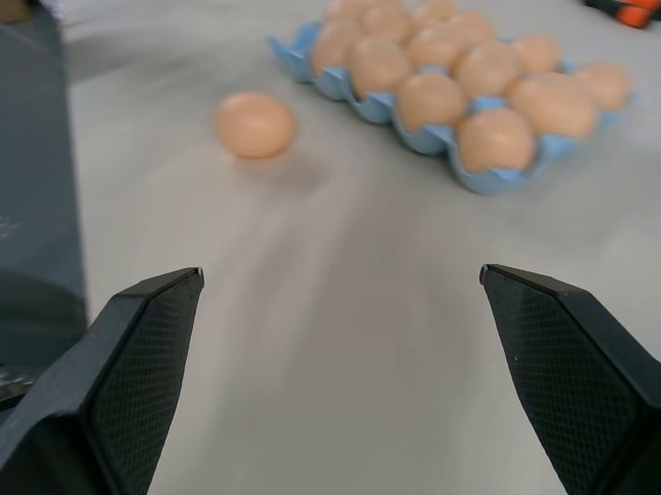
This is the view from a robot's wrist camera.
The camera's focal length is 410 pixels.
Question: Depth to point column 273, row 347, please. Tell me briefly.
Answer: The camera sees point column 273, row 347 at a depth of 0.172 metres.

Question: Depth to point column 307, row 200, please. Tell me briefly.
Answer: The camera sees point column 307, row 200 at a depth of 0.239 metres.

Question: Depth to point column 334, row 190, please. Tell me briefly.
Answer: The camera sees point column 334, row 190 at a depth of 0.246 metres.

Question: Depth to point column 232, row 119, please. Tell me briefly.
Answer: The camera sees point column 232, row 119 at a depth of 0.244 metres.

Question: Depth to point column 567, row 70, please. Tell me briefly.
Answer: The camera sees point column 567, row 70 at a depth of 0.269 metres.

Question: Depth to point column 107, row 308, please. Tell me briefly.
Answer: The camera sees point column 107, row 308 at a depth of 0.071 metres.

